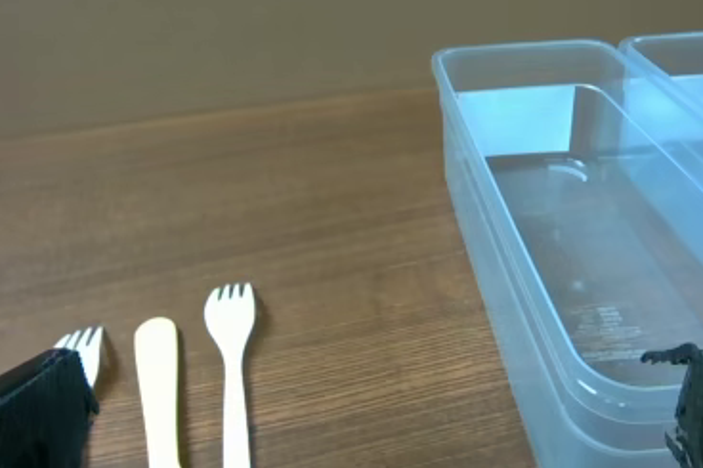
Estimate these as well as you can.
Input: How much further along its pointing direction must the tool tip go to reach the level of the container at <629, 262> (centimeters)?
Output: 24.7
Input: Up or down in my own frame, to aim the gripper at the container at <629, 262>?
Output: down
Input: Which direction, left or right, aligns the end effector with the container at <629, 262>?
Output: right
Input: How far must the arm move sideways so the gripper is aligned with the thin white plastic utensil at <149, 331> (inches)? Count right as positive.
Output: -5.2
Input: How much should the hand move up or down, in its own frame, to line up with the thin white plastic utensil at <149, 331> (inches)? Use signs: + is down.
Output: 6.5
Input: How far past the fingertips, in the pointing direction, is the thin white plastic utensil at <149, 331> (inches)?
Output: 7.7
